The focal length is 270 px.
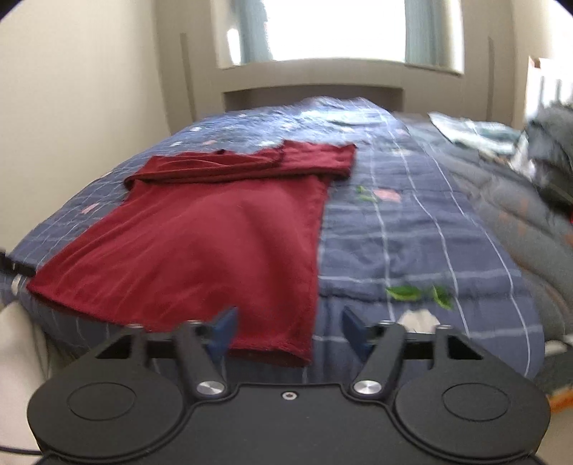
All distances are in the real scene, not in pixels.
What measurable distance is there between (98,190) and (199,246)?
516 mm

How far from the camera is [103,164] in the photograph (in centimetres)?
138.2

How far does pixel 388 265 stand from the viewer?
0.829 ft

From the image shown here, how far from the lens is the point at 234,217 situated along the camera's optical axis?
0.34m

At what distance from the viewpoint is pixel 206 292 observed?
230 millimetres

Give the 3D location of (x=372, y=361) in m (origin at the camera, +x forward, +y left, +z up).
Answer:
(0.068, -0.023, -0.032)

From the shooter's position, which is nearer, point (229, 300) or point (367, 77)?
point (229, 300)

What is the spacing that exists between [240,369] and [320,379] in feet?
0.20

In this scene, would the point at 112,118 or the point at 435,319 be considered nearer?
the point at 435,319

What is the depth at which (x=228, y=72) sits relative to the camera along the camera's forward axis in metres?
1.71

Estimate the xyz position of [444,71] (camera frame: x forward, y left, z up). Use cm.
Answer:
(143.6, -114.5, 130.8)

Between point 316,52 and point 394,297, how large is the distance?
8.040 feet

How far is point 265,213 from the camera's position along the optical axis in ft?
1.07

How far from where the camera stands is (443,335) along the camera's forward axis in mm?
80

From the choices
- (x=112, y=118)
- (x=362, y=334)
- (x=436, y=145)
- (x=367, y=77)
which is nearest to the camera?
(x=362, y=334)

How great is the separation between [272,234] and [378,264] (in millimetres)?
116

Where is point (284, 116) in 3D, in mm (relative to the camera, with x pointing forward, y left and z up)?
(1133, 30, 600)

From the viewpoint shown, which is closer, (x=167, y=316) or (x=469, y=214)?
(x=167, y=316)

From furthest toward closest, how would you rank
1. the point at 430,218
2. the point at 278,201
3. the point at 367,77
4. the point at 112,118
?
the point at 367,77 → the point at 112,118 → the point at 278,201 → the point at 430,218

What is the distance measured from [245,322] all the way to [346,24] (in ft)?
8.46

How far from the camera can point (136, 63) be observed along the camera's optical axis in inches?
56.74

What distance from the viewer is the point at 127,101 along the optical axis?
58.08 inches

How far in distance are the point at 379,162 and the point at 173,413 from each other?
21.40 inches
